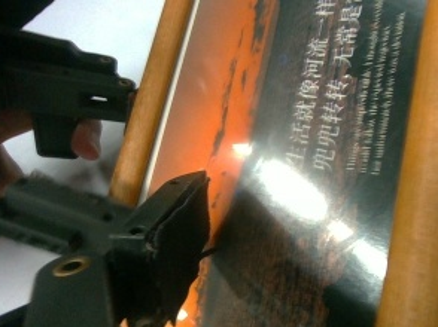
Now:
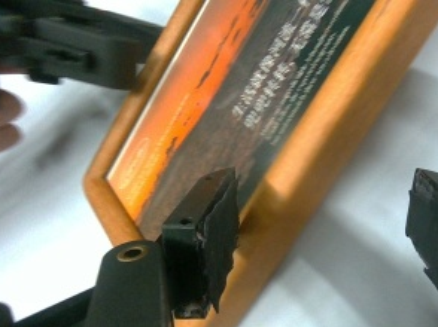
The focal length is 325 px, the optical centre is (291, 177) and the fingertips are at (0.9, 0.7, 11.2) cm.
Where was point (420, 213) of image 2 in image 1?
[215, 322]
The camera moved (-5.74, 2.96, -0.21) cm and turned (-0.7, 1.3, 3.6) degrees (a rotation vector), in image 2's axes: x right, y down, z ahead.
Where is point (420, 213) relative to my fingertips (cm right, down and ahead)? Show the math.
In image 1: (215, 322)
Lens distortion: small
Without the rotation = (215, 322) rotated by (0.7, -1.3, -3.6) degrees = (217, 323)
Disparity in x = 217 − 420 = -203 px
Pixels from centre = 217 − 291 = -74 px
Depth = (focal length × move right − pixels from centre × move ahead) / disparity = (325 × (-5.74) − (-74) × (-0.21)) / (-203) = (-1865.5 − 15.54) / (-203) = -1881.04 / (-203) = 9.3 cm
Right of the camera = (x − centre x) × depth / focal length = (420 − 291) × 9.3 / 325 = 3.7 cm
Down from the camera = (y − centre y) × depth / focal length = (213 − 177) × 9.3 / 325 = 1.0 cm
From the fingertips = (right, down, depth) − fingertips = (3.7, 1.0, 9.3) − (0.9, 0.7, 11.2) = (2.8, 0.3, -1.9) cm
Would closing now pinch that exact spot? maybe
